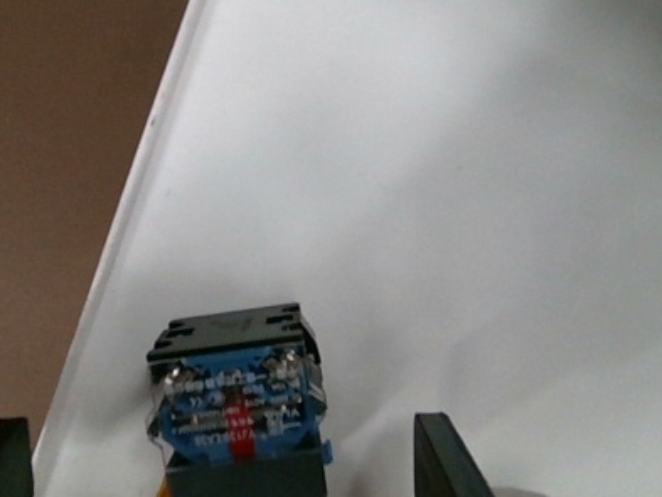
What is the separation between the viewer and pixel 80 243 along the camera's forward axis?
15.7 centimetres

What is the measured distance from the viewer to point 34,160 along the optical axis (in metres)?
0.154

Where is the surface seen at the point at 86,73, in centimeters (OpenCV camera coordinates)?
(-5.9, -4.2, 15.0)

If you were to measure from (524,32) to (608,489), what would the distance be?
0.116 m

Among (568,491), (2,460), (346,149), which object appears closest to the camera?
(2,460)

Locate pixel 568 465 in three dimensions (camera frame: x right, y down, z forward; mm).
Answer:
(59, 54, 176)

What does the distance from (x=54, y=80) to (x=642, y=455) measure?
0.570 feet

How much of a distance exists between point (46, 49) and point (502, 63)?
10.9cm

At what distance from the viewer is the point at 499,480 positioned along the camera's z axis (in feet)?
0.577

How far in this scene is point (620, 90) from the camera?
15.7 cm

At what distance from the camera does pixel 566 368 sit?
171 mm

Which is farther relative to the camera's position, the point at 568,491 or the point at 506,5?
the point at 568,491

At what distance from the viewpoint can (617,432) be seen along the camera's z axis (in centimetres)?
17.5

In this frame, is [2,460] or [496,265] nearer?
[2,460]

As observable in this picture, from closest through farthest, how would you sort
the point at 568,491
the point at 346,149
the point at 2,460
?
the point at 2,460, the point at 346,149, the point at 568,491

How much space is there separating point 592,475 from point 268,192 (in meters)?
0.109

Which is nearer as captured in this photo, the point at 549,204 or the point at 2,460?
the point at 2,460

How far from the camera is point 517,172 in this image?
0.524 feet

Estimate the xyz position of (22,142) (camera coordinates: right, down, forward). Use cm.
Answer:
(-7.6, -2.6, 15.3)

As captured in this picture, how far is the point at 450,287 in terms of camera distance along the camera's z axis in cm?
16.5

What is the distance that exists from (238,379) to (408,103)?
2.92 inches

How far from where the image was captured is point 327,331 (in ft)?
0.542
